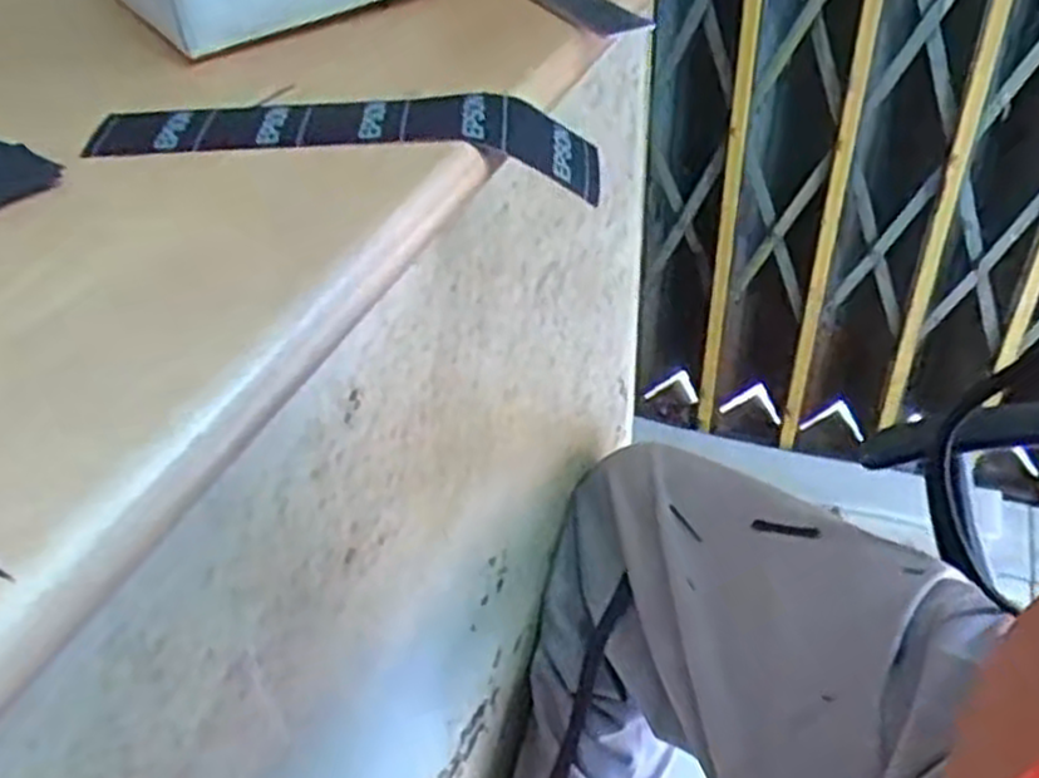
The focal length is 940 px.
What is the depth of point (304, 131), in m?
0.36
